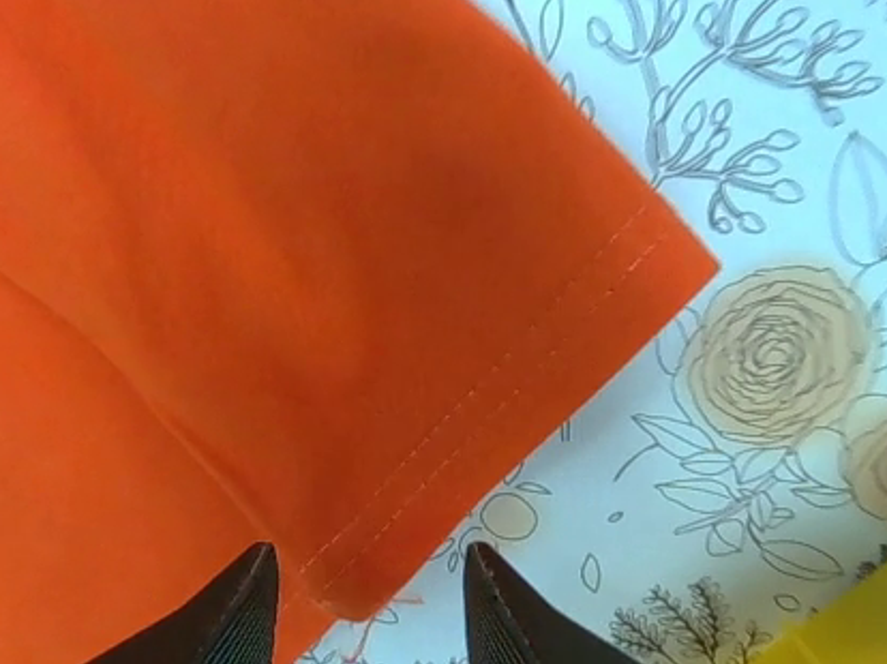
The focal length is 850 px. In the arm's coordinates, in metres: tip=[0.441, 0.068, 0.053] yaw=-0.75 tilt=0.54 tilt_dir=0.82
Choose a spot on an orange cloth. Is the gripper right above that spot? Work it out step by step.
Orange cloth: at (125, 253)
Where the gripper would land: (370, 492)
Error right in the picture ≈ -0.048 m
Error up in the picture ≈ 0.049 m
Picture right, in the arm's axes = (cos(yaw), sin(yaw)) = (cos(-0.75), sin(-0.75)) = (0.732, -0.682)
Picture up, in the arm's axes = (-sin(yaw), cos(yaw)) = (0.682, 0.732)
Move = error right × picture right + error up × picture up = -0.048 × (0.732, -0.682) + 0.049 × (0.682, 0.732) = (-0.002, 0.069) m
Goal = tip + move = (0.441, 0.068) + (-0.002, 0.069) = (0.439, 0.137) m
Length of the move = √((-0.002)² + 0.069²) = 0.069 m
Lined up (within 0.02 m)? 0.069 ≥ 0.02, so no
